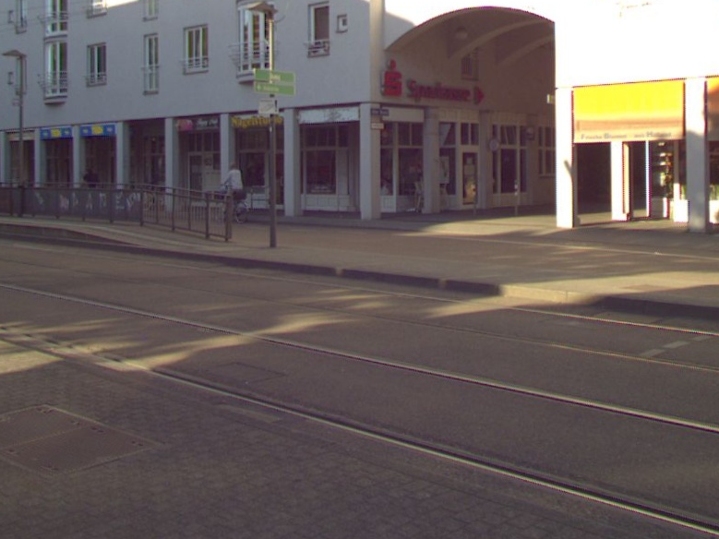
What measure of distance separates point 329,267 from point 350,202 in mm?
18131

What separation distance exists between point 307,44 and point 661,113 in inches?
477

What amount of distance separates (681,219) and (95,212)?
14974 mm

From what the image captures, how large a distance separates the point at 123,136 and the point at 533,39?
53.9ft

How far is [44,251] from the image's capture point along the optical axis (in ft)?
63.0

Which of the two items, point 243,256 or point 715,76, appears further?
point 715,76

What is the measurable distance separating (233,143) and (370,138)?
671 cm

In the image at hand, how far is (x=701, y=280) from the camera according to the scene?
12325 mm

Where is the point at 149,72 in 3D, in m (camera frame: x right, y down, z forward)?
(-7.91, -7.22, 34.47)

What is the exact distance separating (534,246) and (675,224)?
21.0 ft

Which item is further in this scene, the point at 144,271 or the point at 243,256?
the point at 243,256

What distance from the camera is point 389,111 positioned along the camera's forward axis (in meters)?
27.7

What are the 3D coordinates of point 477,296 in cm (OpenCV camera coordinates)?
(145, 32, 1138)

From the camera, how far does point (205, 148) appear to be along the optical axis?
3749 cm

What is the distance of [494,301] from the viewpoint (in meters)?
10.9

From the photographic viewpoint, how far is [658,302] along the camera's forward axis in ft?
32.2

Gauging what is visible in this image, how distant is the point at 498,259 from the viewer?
15.7 metres

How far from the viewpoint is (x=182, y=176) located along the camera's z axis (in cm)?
3843

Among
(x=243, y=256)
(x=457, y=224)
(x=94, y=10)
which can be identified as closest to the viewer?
(x=243, y=256)

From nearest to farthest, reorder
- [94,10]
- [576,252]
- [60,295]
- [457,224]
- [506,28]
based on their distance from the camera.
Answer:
[60,295] < [576,252] < [457,224] < [506,28] < [94,10]

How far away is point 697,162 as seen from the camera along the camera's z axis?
24.5 metres

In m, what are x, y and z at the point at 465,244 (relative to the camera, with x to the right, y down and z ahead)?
(2.30, -0.55, 19.86)

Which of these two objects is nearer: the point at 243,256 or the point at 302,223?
the point at 243,256
